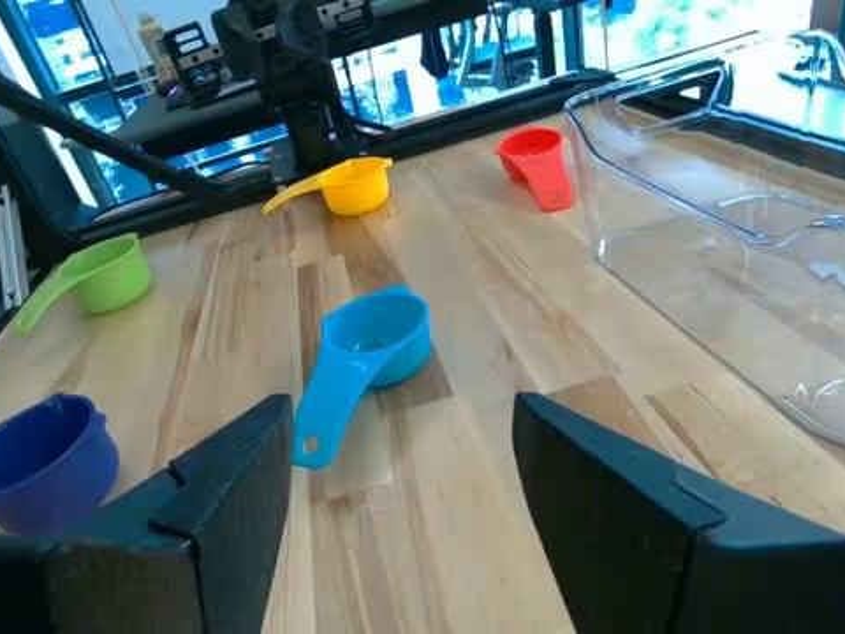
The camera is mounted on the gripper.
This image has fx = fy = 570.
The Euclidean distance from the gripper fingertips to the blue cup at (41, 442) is 31.5 centimetres.
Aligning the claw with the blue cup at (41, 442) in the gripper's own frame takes 20.2 centimetres to the left and 13.6 centimetres down.
